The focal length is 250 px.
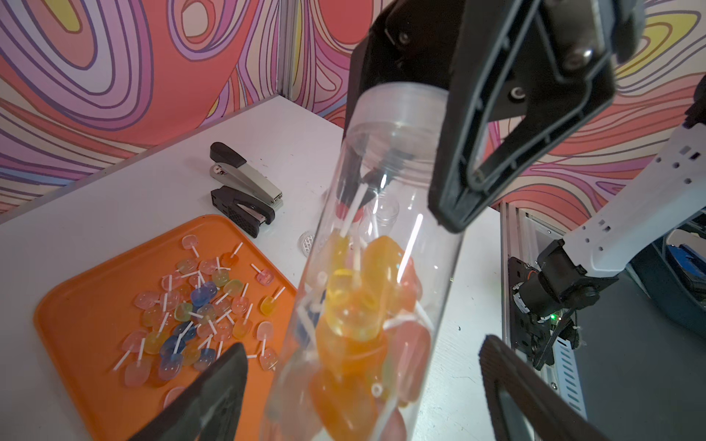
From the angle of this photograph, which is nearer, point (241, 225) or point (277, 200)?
point (241, 225)

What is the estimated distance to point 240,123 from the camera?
60.0 centimetres

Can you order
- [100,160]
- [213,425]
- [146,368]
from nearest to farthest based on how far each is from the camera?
1. [213,425]
2. [146,368]
3. [100,160]

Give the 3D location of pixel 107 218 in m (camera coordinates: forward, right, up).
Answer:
(0.365, -0.366, -0.002)

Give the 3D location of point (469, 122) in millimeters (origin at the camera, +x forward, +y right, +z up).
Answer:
(69, 32, 24)

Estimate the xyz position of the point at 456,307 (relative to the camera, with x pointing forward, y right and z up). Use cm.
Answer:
(43.4, 17.8, -14.9)

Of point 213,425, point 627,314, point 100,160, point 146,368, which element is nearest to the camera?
point 213,425

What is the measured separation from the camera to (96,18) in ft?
1.165

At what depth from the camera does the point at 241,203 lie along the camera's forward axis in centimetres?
42.1

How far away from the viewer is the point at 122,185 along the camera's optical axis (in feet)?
1.330

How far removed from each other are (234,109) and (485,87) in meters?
0.720

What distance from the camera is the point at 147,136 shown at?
1.583 feet

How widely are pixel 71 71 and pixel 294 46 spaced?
19.74 inches

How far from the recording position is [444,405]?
13.01 inches

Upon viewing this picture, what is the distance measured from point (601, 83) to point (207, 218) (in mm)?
454

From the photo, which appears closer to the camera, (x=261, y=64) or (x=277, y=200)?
(x=277, y=200)

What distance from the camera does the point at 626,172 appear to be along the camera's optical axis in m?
0.557

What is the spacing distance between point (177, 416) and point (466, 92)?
11.0 centimetres

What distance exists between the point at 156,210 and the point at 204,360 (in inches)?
9.66

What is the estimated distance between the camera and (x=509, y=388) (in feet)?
0.249

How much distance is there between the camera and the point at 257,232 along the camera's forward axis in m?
0.401

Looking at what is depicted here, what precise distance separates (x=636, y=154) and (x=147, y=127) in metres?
1.013

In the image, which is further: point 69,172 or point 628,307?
point 628,307
